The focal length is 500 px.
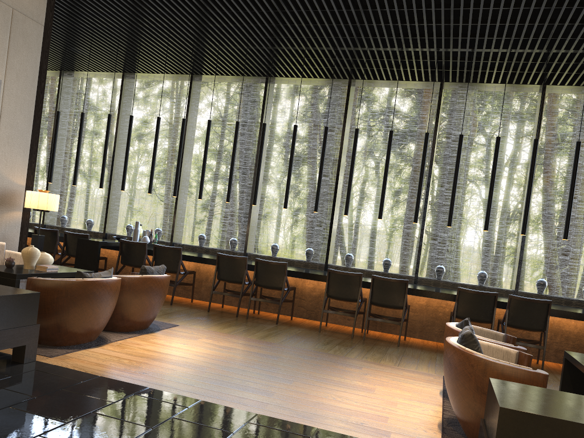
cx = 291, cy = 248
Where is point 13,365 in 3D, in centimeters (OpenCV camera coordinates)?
(-196, 83, 357)

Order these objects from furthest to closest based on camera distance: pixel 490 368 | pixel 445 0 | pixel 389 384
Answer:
pixel 445 0 → pixel 389 384 → pixel 490 368

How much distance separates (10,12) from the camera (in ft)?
19.1

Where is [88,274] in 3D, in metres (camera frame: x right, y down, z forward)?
(-1.73, 0.22, 4.28)

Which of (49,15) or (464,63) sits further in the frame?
(464,63)

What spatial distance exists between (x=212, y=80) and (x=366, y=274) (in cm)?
456

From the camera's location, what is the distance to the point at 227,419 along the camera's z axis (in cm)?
307

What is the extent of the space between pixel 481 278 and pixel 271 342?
4073mm

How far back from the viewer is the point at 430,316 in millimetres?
6908

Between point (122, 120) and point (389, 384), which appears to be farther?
point (122, 120)

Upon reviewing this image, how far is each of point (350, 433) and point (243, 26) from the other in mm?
5801

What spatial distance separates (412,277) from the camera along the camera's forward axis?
823 cm

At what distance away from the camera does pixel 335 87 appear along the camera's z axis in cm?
2191

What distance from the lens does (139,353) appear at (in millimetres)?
4335

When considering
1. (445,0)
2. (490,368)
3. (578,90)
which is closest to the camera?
(490,368)

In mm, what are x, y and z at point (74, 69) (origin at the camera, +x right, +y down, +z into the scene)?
(-4332, -3576, 10053)

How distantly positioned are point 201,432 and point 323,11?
5.29 metres

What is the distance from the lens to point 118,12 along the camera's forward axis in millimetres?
6959

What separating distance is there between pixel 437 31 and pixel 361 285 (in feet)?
11.8

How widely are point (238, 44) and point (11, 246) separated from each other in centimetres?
426

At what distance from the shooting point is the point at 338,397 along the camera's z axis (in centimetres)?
383

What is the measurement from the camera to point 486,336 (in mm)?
4471

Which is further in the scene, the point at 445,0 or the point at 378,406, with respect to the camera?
the point at 445,0
